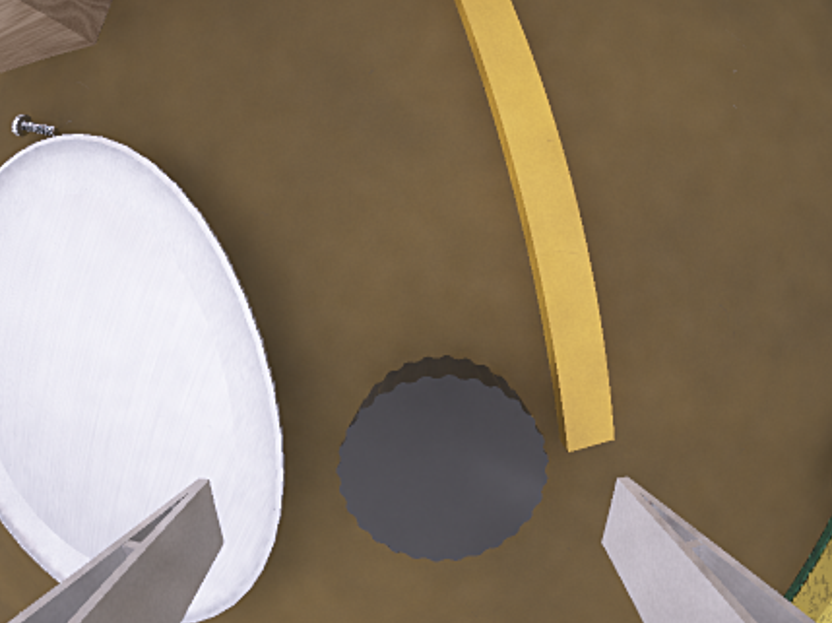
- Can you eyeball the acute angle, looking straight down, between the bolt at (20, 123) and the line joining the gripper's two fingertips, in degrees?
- around 20°
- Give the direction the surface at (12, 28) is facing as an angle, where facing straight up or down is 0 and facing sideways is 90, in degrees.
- around 90°
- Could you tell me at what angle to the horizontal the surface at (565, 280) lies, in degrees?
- around 0°
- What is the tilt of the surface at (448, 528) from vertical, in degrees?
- around 90°
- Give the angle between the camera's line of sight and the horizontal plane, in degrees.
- around 84°
